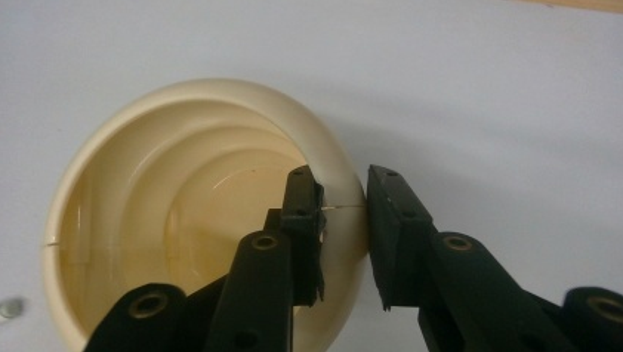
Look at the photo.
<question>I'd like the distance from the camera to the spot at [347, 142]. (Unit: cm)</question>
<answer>approximately 22.7 cm</answer>
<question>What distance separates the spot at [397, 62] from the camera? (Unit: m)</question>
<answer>approximately 0.241 m</answer>
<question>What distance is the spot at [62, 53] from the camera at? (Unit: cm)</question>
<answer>approximately 28.2 cm</answer>
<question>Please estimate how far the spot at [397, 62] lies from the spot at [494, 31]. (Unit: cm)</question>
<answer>approximately 7.6 cm</answer>
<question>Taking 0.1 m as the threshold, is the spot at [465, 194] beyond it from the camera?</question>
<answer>yes</answer>
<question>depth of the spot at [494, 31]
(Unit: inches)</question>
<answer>approximately 9.4 in</answer>
